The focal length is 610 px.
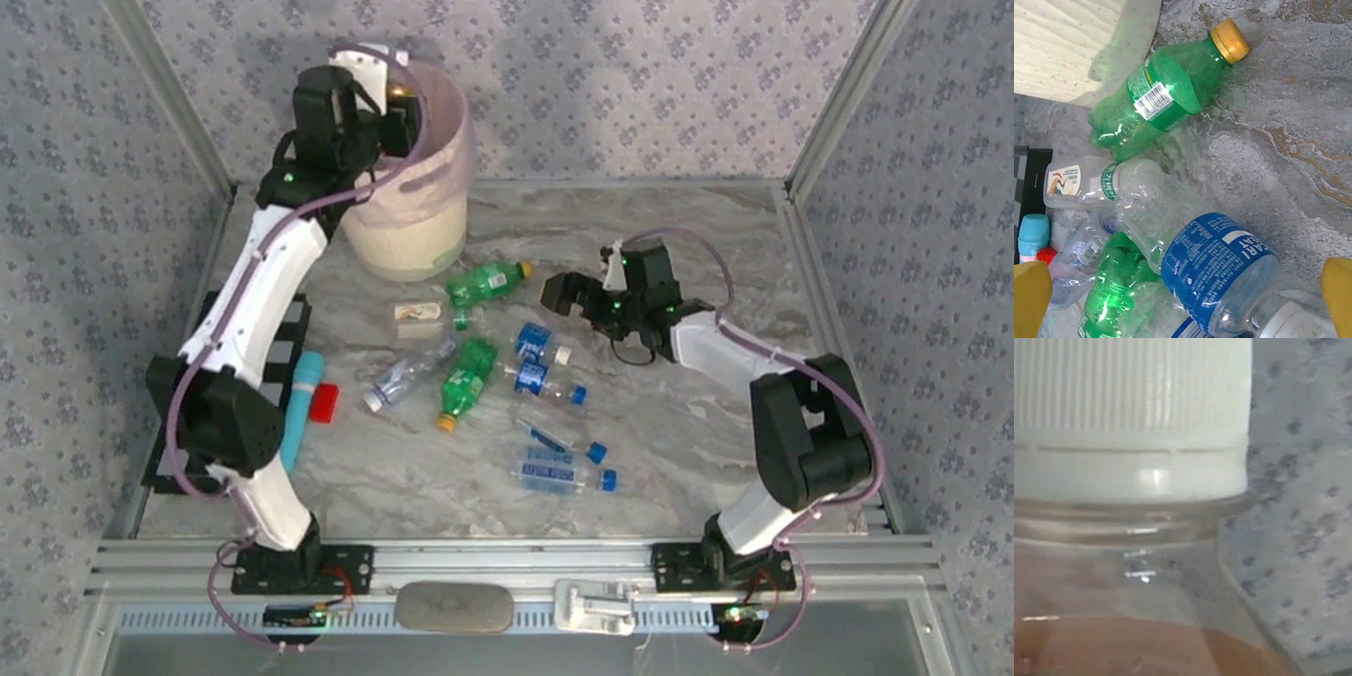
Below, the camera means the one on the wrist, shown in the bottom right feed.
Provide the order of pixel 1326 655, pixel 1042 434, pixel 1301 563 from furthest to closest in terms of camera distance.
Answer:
pixel 1326 655 → pixel 1301 563 → pixel 1042 434

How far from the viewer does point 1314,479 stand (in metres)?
0.501

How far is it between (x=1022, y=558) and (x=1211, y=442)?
0.106ft

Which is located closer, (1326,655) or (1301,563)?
(1301,563)

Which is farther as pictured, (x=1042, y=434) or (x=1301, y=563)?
(x=1301, y=563)

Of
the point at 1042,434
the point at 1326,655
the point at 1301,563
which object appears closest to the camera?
the point at 1042,434

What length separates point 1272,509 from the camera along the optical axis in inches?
19.78

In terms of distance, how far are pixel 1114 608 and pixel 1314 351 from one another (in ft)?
1.207

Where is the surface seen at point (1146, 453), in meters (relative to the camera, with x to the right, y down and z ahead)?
(-0.005, -0.007, 0.085)

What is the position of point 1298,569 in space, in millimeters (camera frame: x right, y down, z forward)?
(101, 56, 568)

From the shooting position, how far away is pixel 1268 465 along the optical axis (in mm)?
471

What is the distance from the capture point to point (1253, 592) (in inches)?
22.14

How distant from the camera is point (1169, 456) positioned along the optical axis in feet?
0.285

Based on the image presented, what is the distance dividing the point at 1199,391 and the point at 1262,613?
0.517 m

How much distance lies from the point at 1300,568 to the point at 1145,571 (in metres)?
0.493

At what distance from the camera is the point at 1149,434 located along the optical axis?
3.37 inches

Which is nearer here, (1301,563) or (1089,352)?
(1089,352)

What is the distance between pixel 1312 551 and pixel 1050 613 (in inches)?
19.52

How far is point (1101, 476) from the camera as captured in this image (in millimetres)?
83

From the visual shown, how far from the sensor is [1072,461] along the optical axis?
8.2 cm

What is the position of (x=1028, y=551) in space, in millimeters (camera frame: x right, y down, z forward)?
(-22, 6, 85)

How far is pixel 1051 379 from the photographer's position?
0.083 meters
